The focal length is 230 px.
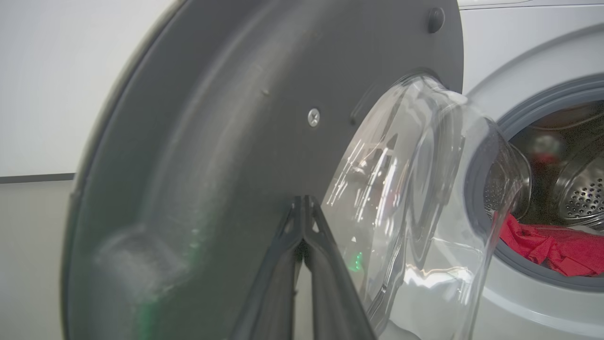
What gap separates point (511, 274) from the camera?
15.49 inches

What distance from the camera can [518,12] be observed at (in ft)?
0.941

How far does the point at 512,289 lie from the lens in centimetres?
39.7

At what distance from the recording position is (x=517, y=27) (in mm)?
292
